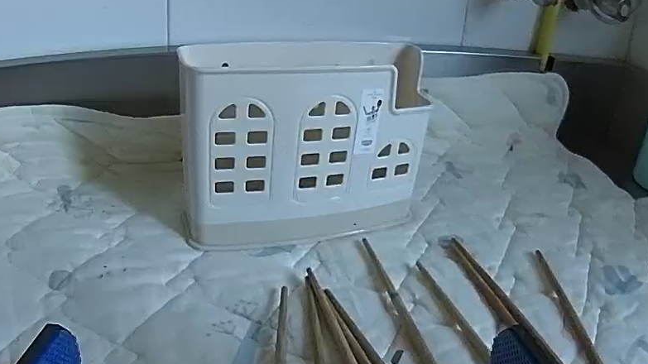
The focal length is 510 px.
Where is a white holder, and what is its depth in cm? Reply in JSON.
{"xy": [301, 138], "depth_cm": 35.9}
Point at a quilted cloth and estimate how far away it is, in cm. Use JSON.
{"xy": [21, 216], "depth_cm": 39.9}
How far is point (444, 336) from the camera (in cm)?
31.7
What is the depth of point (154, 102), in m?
0.471
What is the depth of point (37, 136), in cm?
43.8
